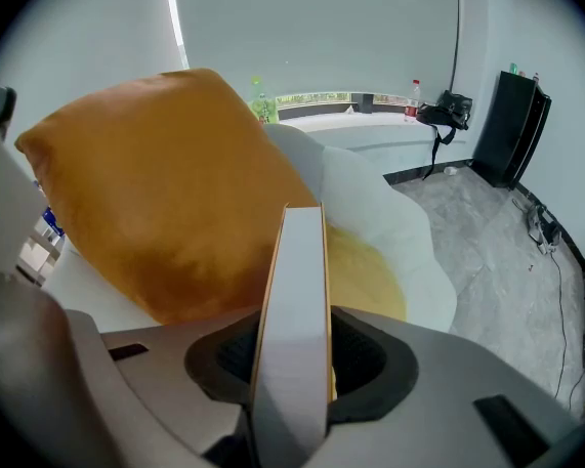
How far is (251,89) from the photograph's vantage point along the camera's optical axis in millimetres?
477

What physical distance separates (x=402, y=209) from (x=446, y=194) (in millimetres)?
827

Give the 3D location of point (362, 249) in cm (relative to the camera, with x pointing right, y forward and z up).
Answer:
(17.3, 36.4, -3.9)

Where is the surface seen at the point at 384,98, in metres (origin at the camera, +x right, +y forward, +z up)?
(0.525, 0.637, 0.794)

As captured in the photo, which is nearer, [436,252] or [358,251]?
[358,251]

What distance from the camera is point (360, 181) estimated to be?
406 millimetres

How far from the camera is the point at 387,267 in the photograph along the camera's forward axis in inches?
12.78

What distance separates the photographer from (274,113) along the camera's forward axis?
0.437 metres

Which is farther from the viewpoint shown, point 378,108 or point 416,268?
point 378,108

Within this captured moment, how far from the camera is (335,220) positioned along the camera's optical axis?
1.336 feet

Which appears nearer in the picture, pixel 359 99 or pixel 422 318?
pixel 422 318

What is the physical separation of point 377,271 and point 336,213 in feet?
0.601

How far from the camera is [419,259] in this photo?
317mm

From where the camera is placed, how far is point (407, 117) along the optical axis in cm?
56.3

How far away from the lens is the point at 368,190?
398mm

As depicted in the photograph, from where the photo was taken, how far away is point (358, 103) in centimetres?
65.8

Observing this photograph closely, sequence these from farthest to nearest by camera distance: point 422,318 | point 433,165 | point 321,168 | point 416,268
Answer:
point 433,165 > point 321,168 > point 416,268 > point 422,318

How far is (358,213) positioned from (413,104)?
2.393 feet

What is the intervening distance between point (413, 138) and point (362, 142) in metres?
0.364

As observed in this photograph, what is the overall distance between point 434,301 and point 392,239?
0.609 feet

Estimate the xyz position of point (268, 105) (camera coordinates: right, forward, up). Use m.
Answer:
(-0.082, 0.413, 0.410)

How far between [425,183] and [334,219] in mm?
952

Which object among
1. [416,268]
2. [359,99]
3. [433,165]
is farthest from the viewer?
[433,165]
